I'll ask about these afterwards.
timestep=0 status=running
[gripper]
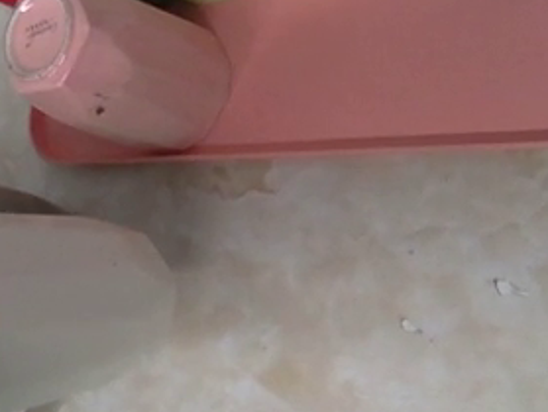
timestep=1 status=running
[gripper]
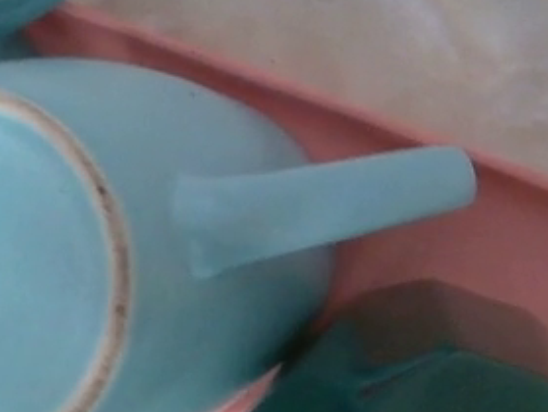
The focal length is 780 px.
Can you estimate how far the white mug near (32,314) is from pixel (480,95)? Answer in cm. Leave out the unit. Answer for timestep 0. 23
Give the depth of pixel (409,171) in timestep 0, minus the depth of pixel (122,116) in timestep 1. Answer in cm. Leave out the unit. 28
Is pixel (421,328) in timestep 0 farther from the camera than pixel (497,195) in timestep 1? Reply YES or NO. YES
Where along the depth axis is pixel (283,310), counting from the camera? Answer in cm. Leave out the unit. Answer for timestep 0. 43
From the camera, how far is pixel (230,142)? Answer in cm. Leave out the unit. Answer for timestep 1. 13
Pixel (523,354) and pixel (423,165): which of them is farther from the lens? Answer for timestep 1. pixel (523,354)
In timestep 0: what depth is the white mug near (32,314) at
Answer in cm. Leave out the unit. 29
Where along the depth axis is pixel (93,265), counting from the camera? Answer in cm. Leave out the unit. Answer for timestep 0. 33
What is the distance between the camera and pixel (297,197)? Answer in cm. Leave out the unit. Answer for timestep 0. 43
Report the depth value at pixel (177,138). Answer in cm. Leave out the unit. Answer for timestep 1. 12
